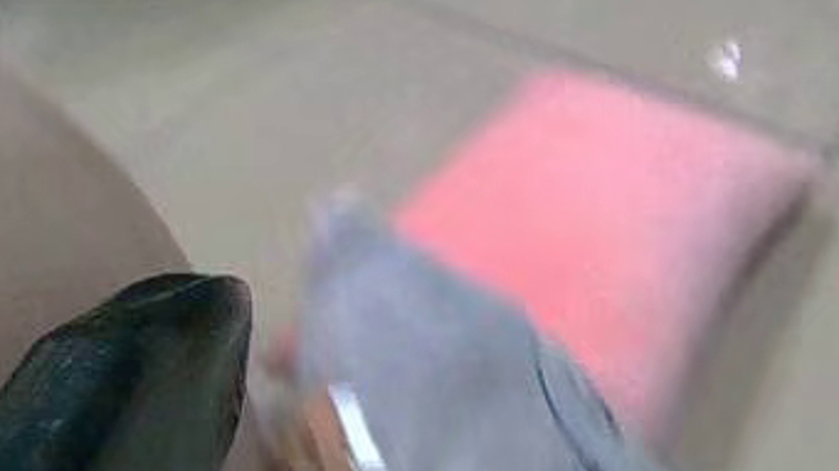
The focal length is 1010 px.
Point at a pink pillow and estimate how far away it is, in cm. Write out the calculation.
Pixel: (603, 203)
Endpoints: (462, 148), (723, 297)
Apparent size = sqrt((723 - 462)^2 + (297 - 148)^2) = 301 px
True size ≈ 20.8 cm
Distance = focal length * true size / apparent size = 1010 * 20.8 / 301 = 69.8 cm
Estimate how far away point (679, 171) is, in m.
0.70
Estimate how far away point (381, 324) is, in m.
0.33
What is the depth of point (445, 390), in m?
0.32
